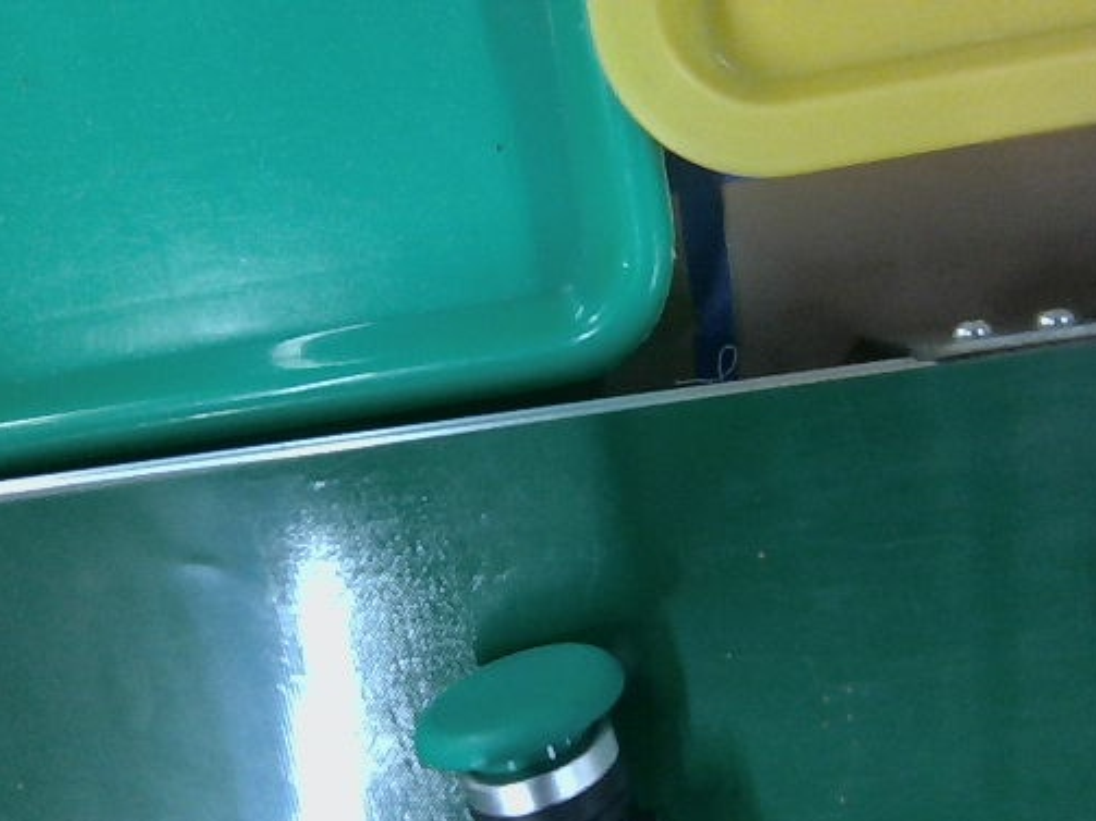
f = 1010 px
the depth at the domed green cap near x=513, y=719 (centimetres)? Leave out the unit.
17.7
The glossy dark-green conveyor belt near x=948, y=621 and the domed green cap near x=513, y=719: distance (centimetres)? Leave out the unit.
8.2
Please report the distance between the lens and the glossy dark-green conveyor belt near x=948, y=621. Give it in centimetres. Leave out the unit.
18.8
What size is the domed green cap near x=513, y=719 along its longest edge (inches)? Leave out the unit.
1.6
